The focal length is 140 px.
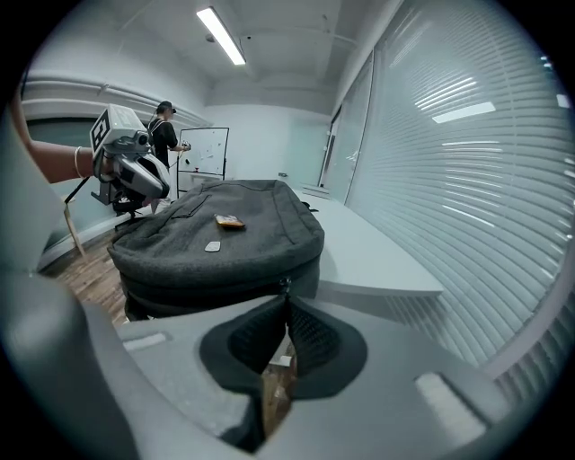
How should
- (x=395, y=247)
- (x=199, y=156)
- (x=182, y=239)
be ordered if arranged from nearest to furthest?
(x=182, y=239) < (x=395, y=247) < (x=199, y=156)

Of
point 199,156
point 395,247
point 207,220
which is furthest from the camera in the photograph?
point 199,156

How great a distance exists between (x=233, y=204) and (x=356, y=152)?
1.085 meters

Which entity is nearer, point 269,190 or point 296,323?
point 296,323

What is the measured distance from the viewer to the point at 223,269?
0.098 metres

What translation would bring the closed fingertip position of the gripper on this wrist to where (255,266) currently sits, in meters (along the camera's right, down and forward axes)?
(-0.021, -0.022, 0.001)

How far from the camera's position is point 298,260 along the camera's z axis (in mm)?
130

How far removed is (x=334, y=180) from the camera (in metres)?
1.519

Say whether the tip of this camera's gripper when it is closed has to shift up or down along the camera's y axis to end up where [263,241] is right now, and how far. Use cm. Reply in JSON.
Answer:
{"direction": "up", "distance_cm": 3.5}

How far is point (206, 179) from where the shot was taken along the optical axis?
261.6 centimetres

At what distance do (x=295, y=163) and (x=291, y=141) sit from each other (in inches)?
19.10

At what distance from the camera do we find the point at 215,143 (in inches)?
85.08

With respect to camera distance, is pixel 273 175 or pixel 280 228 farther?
pixel 273 175

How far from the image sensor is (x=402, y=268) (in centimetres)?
25.9

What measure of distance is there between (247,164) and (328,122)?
2.034 metres

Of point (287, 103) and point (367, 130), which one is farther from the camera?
point (287, 103)

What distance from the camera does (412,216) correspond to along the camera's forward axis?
37.3cm

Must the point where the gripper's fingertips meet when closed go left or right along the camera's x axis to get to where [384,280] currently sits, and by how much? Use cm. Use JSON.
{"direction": "right", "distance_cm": 17.9}

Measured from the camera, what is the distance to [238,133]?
2.665 meters

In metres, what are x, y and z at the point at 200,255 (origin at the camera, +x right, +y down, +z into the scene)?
(-0.110, 0.033, 0.151)

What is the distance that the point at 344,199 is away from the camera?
1.056 meters

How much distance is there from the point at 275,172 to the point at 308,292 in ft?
10.150

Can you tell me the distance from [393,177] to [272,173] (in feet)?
9.079

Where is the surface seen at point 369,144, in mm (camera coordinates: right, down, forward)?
(539, -566, 742)

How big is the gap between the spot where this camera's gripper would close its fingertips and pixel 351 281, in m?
0.138

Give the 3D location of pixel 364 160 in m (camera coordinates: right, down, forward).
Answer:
(0.518, -0.473, 0.808)

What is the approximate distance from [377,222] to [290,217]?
1.727 feet
